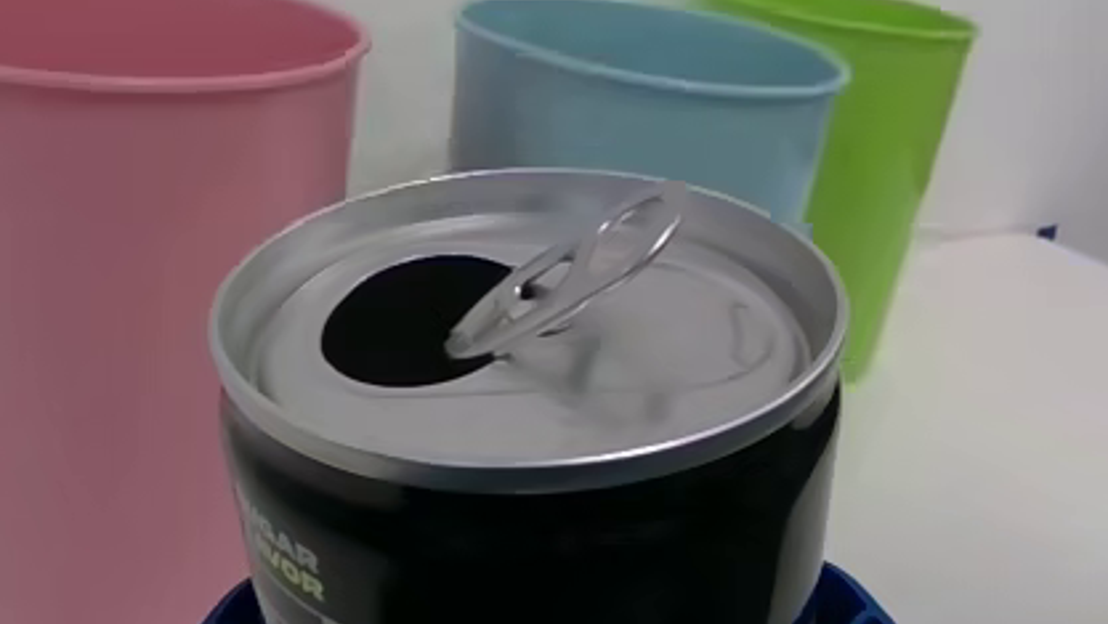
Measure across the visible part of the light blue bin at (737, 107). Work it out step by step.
True size: about 14.7 cm
Edge pixels: (458, 70), (824, 131)
Size in pixels = sqrt((824 - 458)^2 + (131 - 70)^2) = 371 px
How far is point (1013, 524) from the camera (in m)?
0.533
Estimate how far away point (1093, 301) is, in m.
0.842
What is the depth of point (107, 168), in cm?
28.7
